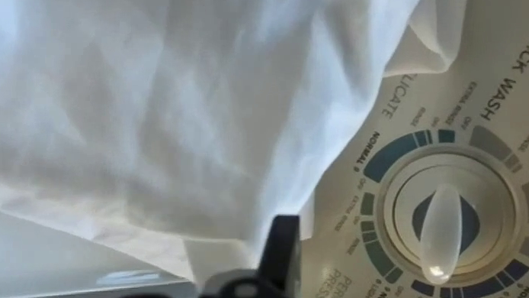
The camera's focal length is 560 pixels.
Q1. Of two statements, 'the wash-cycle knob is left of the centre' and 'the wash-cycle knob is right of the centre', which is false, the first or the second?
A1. the first

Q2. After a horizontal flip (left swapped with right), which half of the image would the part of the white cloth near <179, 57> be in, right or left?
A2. right

